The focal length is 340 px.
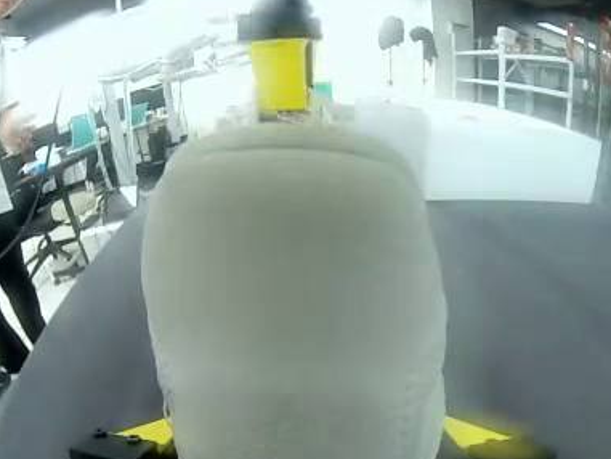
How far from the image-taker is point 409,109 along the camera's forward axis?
1.270 ft

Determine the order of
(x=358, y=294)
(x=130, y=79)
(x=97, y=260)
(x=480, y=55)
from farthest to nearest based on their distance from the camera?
(x=480, y=55) > (x=130, y=79) > (x=97, y=260) > (x=358, y=294)

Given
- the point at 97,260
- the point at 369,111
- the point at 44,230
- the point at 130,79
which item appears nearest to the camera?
the point at 97,260

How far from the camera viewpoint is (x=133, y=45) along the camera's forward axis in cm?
146.4

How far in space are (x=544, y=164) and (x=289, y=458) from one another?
0.44m

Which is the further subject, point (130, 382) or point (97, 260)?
point (97, 260)

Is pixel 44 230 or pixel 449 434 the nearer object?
pixel 449 434

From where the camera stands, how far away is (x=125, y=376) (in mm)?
160

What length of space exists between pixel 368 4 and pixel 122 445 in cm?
502.4

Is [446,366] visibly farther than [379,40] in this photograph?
No

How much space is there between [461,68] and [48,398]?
17.375 feet

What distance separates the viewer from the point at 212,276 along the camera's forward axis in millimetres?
61

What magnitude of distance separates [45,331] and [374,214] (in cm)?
27.2

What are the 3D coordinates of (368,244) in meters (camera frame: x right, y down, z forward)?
(0.011, 0.003, 0.061)

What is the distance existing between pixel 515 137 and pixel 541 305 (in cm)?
23.5

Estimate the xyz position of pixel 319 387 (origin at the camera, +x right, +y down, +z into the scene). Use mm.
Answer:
(3, 29, 58)

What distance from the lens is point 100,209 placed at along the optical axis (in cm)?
181.1

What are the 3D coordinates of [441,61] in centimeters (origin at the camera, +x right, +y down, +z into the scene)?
(188.2, -249.9, 418.1)

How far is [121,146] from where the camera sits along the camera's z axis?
1914 mm

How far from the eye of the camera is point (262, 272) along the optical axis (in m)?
0.06

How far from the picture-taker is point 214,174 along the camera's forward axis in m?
0.06

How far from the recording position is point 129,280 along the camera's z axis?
0.26 m

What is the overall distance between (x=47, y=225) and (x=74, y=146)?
1.844ft
